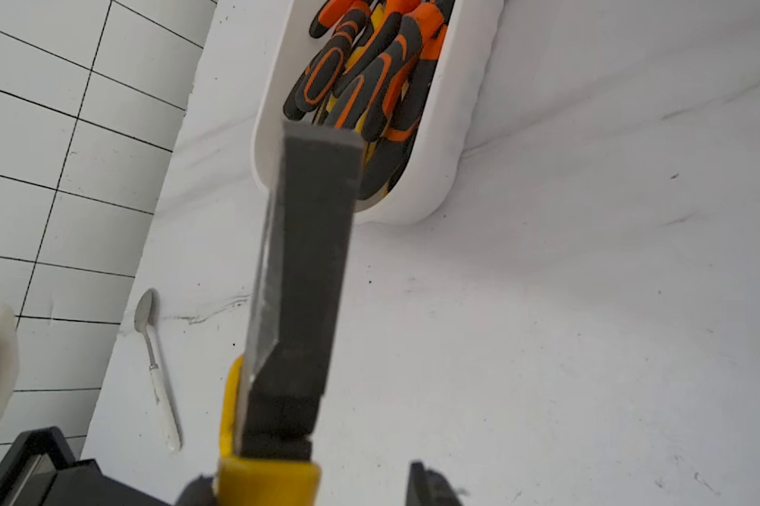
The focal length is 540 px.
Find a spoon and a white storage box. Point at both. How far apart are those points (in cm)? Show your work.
Spoon: pixel (155, 373), depth ≈ 55.0 cm
White storage box: pixel (484, 49), depth ≈ 35.4 cm
Difference across the image ≈ 37.7 cm
Depth difference = 55.0 - 35.4 = 19.6 cm
Total distance = √(difference across the image² + depth difference²) = √(37.7² + 19.6²) = 42.5 cm
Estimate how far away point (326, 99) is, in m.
0.392
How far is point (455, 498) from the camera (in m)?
0.086
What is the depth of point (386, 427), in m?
0.359
